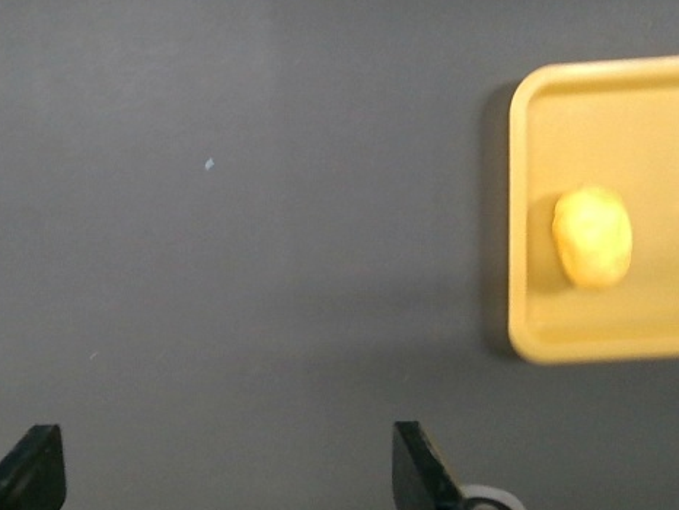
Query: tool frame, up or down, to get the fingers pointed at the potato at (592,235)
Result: You'd move up.
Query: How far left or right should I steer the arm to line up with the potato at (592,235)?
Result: Best guess: 28.3 centimeters right.
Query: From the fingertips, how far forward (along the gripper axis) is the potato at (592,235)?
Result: 31.1 centimeters.
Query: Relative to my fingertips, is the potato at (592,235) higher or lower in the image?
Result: The potato at (592,235) is higher in the image.
